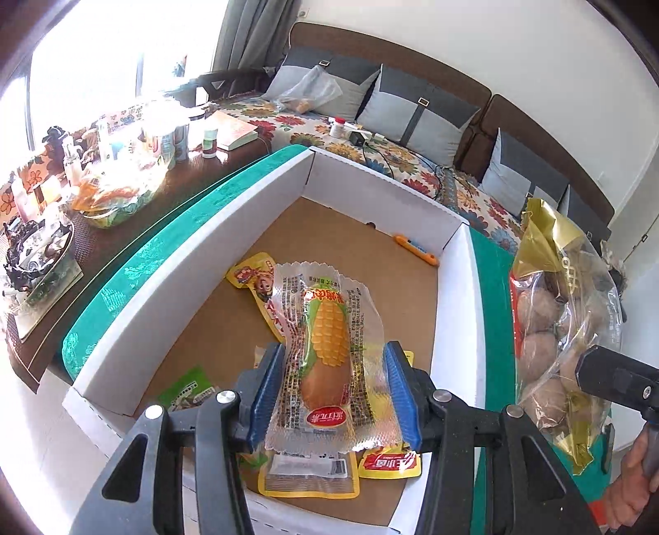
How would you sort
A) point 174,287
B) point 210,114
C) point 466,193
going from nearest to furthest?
point 174,287 → point 210,114 → point 466,193

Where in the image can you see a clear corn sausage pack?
[327, 362]

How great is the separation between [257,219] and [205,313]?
141 mm

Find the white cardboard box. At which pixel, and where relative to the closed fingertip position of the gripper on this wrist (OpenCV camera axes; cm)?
(197, 263), offset (-13.4, -5.4, 9.7)

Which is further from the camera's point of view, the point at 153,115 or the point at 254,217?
the point at 153,115

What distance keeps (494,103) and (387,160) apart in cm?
86.7

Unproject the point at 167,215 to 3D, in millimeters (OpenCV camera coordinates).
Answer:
(-366, -150, 460)

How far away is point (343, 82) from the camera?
3.333ft

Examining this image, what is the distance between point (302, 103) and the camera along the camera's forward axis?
40.65 inches

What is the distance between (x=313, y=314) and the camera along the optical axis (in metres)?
0.119

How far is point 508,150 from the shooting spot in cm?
99.5

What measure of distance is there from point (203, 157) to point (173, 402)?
678 millimetres

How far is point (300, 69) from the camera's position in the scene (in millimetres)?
1000

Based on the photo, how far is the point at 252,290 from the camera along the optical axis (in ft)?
0.965

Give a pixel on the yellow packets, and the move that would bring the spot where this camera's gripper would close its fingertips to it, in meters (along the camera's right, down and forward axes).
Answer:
(307,479), offset (-0.023, 0.147, 0.051)

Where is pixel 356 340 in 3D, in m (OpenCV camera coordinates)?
(0.012, 0.029, 0.125)

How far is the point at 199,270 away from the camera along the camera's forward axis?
0.234 meters

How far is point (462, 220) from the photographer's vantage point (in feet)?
1.292

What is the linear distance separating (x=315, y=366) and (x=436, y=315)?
31.7 cm

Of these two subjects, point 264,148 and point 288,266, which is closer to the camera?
point 288,266

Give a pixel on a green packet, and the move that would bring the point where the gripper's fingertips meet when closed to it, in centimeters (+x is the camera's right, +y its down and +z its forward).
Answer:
(188,390), offset (-13.9, 6.9, 7.0)
